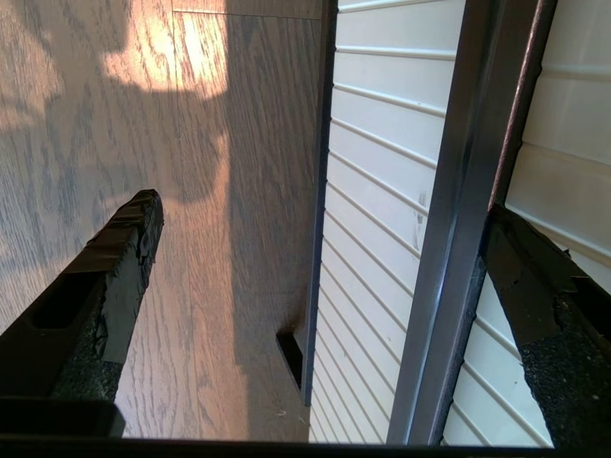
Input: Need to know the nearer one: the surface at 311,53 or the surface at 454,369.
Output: the surface at 454,369
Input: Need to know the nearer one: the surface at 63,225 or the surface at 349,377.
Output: the surface at 349,377
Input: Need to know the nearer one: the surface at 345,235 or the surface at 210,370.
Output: the surface at 345,235
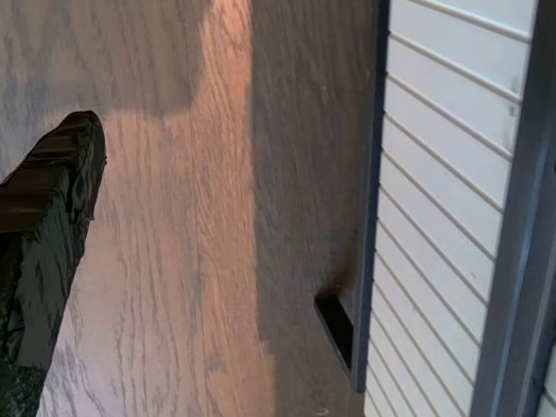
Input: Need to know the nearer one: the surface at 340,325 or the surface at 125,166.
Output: the surface at 125,166
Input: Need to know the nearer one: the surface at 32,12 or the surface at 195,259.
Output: the surface at 32,12
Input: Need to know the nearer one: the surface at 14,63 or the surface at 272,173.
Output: the surface at 14,63
